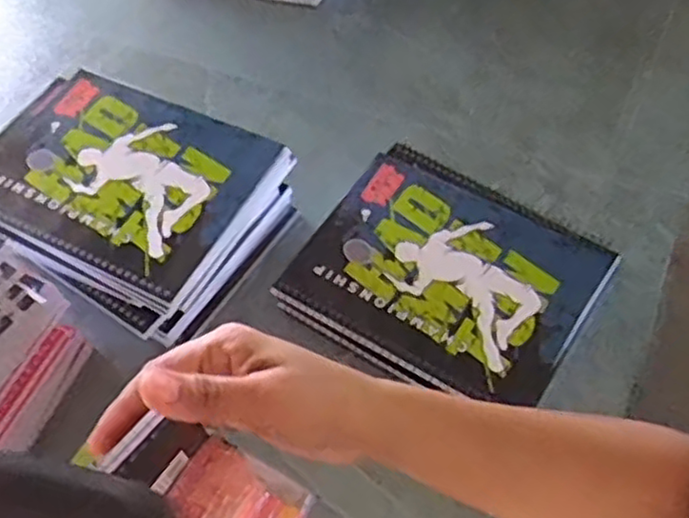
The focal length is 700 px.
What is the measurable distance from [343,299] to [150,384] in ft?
0.767

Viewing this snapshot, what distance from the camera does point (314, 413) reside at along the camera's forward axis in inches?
12.06

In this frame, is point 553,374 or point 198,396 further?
point 553,374

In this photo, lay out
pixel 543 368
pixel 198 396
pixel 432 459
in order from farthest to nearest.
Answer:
pixel 543 368
pixel 432 459
pixel 198 396

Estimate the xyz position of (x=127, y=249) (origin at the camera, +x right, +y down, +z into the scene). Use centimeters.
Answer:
(-14.5, -0.6, 46.9)

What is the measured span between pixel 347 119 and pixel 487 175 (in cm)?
14.1

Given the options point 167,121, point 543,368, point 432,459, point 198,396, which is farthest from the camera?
point 167,121

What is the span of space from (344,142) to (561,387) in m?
0.288

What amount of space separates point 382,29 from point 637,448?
0.479 meters

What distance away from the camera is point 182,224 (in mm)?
479

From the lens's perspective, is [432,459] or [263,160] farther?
[263,160]

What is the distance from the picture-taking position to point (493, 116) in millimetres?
625

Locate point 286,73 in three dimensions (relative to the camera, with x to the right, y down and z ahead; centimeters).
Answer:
(-5.5, -17.6, 66.4)

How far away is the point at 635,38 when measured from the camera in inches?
24.85

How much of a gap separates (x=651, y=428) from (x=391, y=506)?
0.170m

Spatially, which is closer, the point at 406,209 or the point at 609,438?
the point at 609,438

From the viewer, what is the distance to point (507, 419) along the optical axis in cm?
35.3

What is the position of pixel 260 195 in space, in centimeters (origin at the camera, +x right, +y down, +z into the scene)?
(-6.2, -4.6, 51.2)

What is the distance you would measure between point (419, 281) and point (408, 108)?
21.0 centimetres

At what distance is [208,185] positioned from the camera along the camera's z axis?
0.496 meters

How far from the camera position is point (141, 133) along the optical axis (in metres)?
0.526

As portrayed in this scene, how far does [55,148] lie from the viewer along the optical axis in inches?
20.65

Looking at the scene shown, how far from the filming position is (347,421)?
315 millimetres
